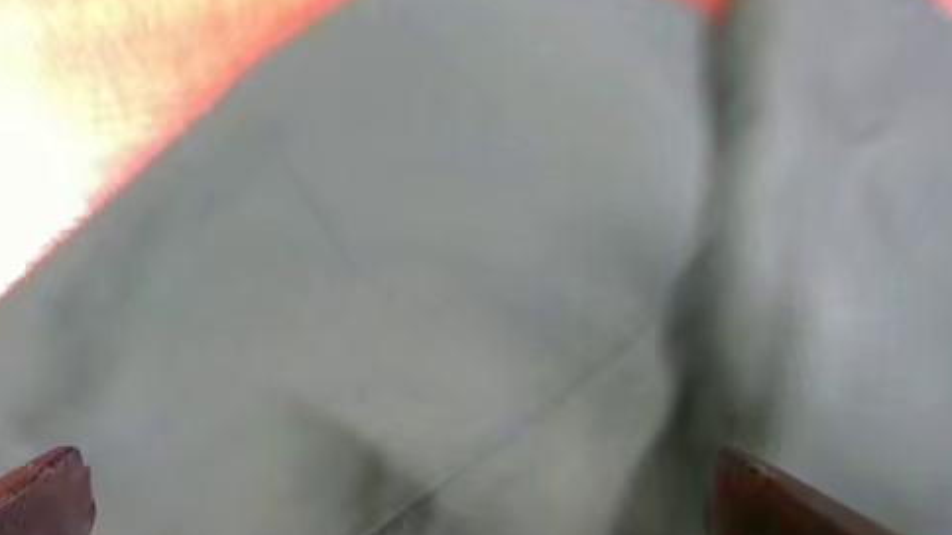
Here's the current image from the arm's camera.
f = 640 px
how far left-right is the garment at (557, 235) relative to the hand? 5.0 centimetres right
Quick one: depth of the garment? 20.6 centimetres
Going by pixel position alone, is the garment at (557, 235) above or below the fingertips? above
